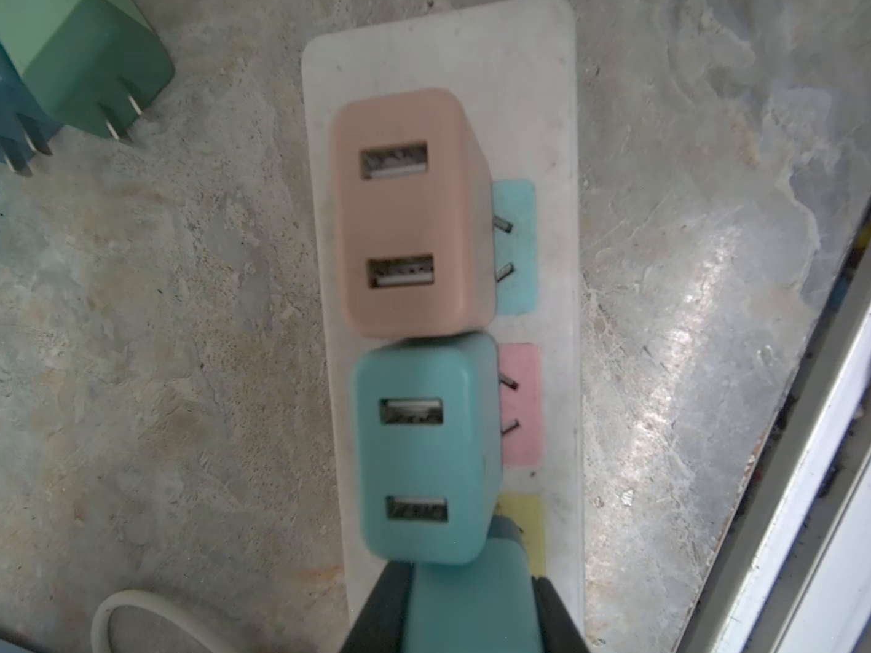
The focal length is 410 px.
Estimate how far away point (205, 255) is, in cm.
16.6
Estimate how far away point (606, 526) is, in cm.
15.0
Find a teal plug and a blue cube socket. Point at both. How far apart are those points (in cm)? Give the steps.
Teal plug: at (472, 643), depth ≈ 6.6 cm
Blue cube socket: at (426, 382), depth ≈ 7.7 cm
Gap across the image ≈ 3.9 cm
Depth gap = 7.7 - 6.6 = 1.1 cm
Total distance = √(gap across the image² + depth gap²) = √(3.9² + 1.1²) = 4.1 cm
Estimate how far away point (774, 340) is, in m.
0.134
